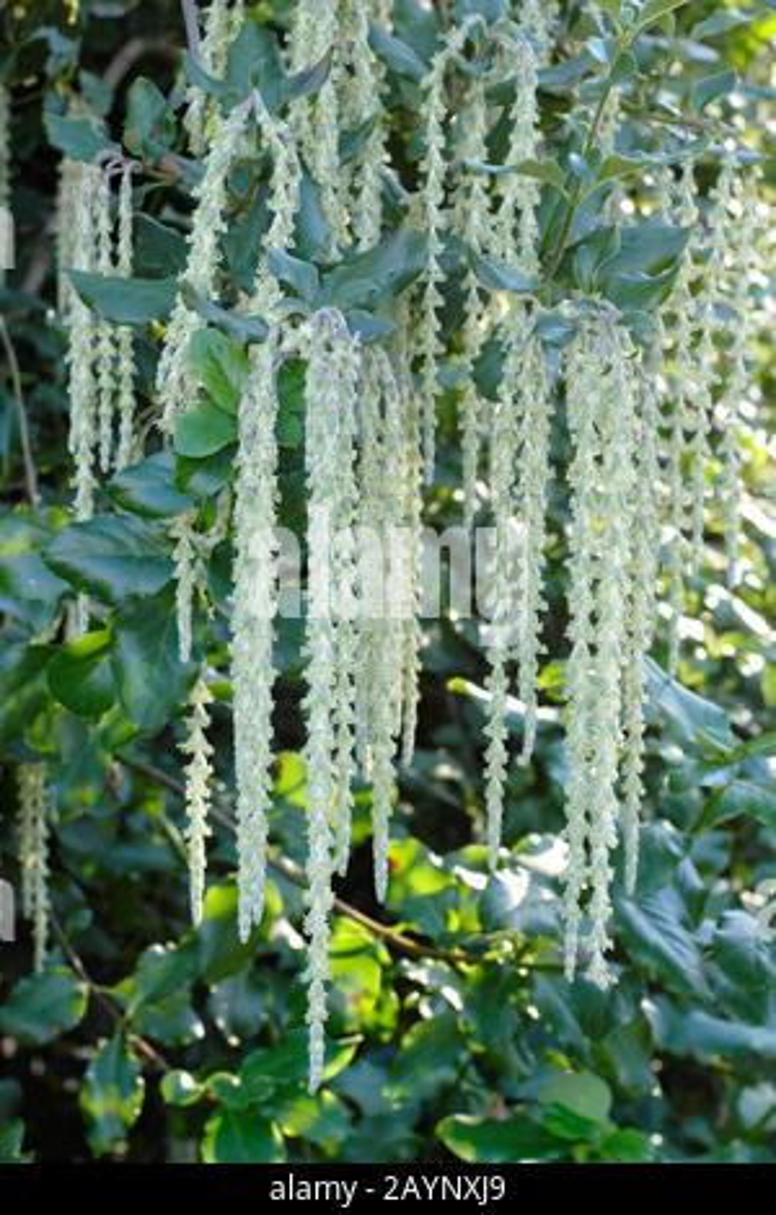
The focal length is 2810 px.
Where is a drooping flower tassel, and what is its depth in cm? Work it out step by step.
Position in the image: (322, 644)
Edges: (314, 1087), (329, 311)
Apparent size = √((329 − 314)² + (1087 − 311)²) = 776 px
Real size ≈ 23.3 cm
Distance = focal length × real size ÷ apparent size = 2810 × 23.3 ÷ 776 = 84.4 cm
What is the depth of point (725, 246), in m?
1.007
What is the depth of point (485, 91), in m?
1.032
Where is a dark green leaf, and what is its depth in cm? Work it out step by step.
Position in the image: (148, 660)
Edges: (146, 601), (153, 730)
Apparent size = √((153 − 146)² + (730 − 601)²) = 129 px
Real size ≈ 4.5 cm
Distance = focal length × real size ÷ apparent size = 2810 × 4.5 ÷ 129 = 98.0 cm
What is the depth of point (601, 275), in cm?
92.8
